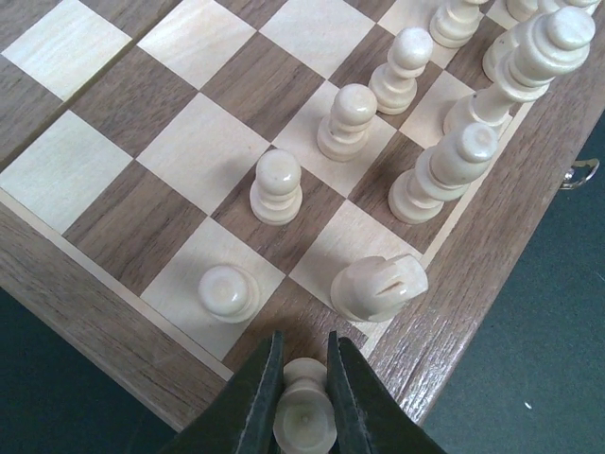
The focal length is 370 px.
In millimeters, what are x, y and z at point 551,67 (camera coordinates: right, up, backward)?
(56, 37, -84)

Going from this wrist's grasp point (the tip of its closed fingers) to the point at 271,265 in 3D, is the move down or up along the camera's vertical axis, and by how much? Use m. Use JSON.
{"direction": "up", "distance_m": 0.022}

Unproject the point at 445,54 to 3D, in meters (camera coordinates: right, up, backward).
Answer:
(0.051, 0.063, -0.132)

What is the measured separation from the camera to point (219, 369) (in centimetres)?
10.3

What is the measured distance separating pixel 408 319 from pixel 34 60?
5.70 inches

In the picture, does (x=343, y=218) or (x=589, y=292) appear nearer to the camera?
(x=343, y=218)

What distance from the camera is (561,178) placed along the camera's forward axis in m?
0.125

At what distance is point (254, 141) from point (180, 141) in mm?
23

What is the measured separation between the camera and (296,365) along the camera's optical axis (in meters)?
0.095

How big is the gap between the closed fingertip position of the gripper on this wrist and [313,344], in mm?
11

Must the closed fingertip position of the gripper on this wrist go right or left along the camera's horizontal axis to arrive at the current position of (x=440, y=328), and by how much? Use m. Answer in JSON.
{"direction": "right", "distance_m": 0.041}

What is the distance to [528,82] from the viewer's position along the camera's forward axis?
9.1cm

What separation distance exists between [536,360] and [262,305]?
0.104 m

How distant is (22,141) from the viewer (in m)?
0.113

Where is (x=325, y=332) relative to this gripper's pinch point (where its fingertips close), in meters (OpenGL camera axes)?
(0.006, 0.003, -0.012)

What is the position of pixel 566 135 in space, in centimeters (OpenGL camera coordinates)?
(9.2, 3.3, -12.9)

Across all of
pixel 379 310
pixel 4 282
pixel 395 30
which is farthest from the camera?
pixel 395 30

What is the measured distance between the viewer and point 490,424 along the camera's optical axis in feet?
0.419

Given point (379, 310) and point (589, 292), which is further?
point (589, 292)

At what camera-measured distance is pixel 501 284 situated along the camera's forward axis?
4.56 inches

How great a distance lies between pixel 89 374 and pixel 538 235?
172 millimetres

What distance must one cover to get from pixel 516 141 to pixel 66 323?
15.3 centimetres

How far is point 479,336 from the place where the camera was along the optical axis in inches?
5.29

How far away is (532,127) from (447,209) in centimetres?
4.6

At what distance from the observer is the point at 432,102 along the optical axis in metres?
0.128

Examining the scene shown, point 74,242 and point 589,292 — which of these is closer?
point 74,242

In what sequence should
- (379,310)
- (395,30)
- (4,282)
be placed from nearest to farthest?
(379,310) → (4,282) → (395,30)
